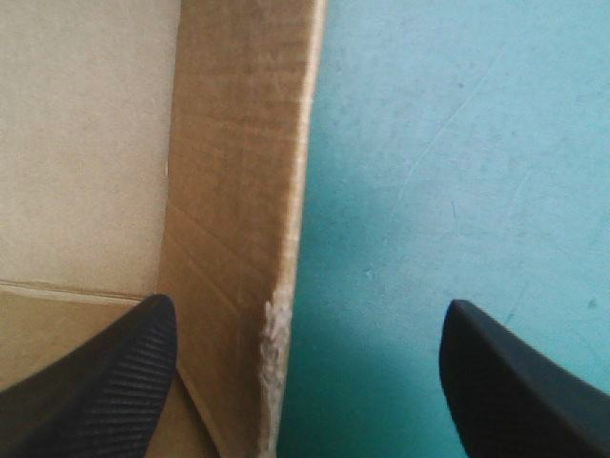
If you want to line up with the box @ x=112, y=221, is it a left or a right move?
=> left
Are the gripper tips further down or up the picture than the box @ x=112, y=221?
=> down
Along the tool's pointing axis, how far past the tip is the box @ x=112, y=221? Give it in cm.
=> 8.0 cm
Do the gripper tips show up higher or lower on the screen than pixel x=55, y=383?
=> higher
